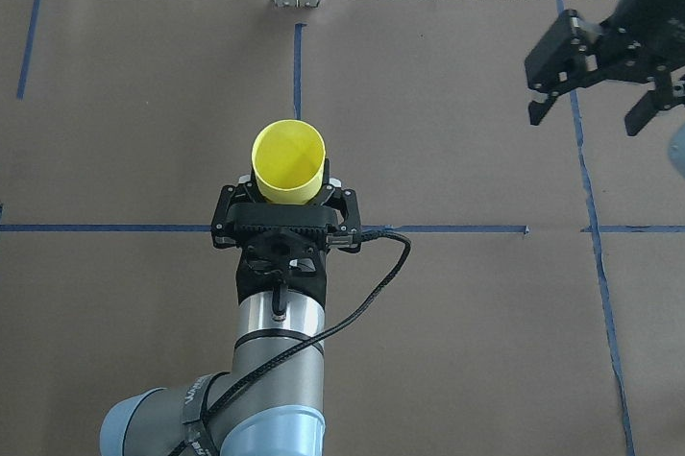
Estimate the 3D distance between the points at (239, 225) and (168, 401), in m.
0.155
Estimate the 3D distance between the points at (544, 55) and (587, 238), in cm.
43.5
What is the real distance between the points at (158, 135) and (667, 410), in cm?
75.6
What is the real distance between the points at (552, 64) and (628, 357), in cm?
45.6
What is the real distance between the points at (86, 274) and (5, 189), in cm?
17.6
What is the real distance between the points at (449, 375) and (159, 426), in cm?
41.0
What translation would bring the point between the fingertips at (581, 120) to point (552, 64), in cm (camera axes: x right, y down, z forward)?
-5.4, -2.0, -8.0
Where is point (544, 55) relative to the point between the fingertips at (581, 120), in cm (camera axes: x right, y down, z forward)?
-5.9, -2.9, -7.7
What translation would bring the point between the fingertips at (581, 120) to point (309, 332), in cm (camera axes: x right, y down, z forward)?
-23.9, 18.5, -4.9
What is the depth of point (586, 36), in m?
0.497
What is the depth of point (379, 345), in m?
0.842
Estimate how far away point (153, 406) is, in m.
0.553
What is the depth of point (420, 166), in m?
0.931
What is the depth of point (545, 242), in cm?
89.4
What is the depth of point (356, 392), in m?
0.819
